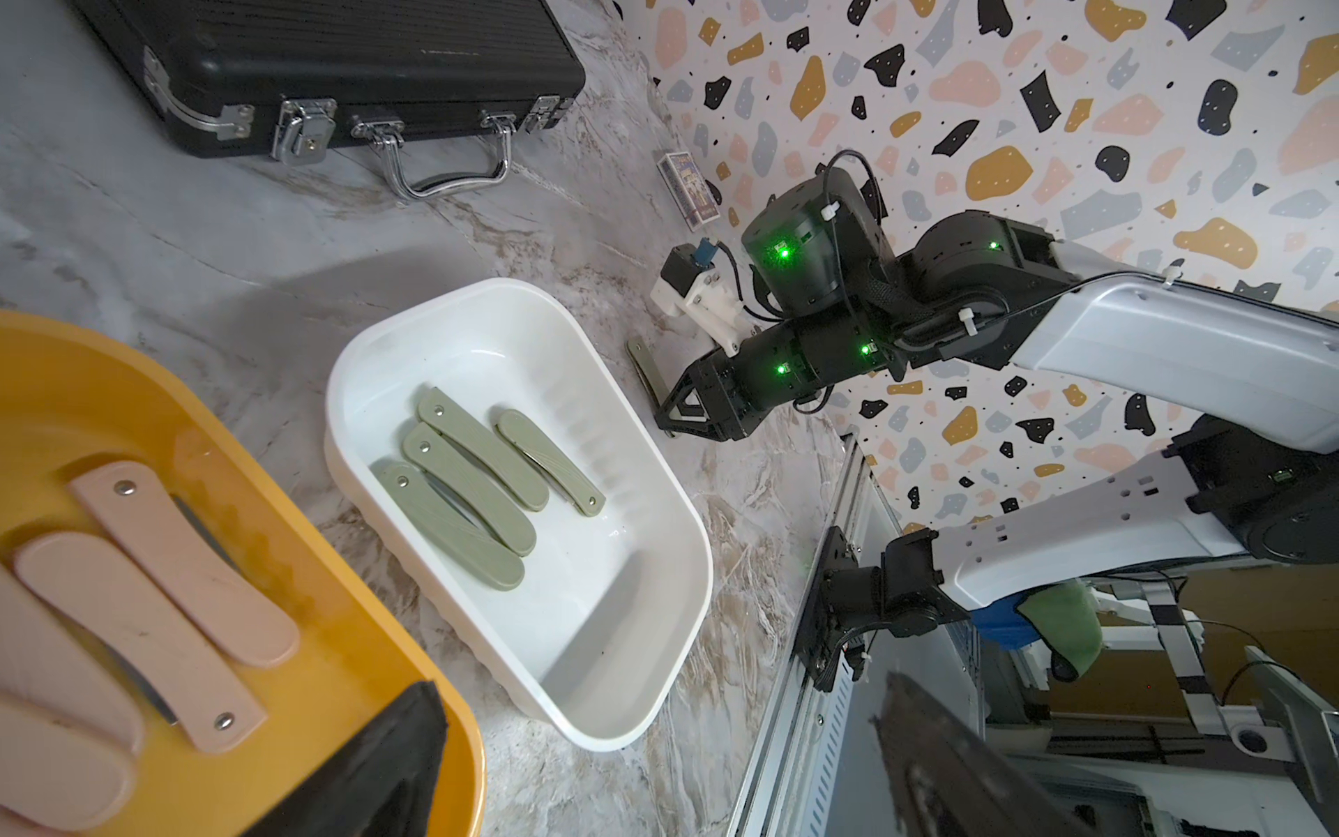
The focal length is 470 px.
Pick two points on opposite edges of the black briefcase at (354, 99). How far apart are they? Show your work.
True span ≈ 27.3 cm
Opposite edges: (150, 99), (573, 99)
Apparent span = 573 − 150 = 423 px
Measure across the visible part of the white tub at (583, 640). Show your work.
True span ≈ 24.3 cm
Opposite edges: (389, 318), (673, 678)
Apparent span = √((673 − 389)² + (678 − 318)²) = 459 px
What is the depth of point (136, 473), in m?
0.187
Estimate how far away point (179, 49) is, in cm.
19.9
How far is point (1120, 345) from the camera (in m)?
0.268
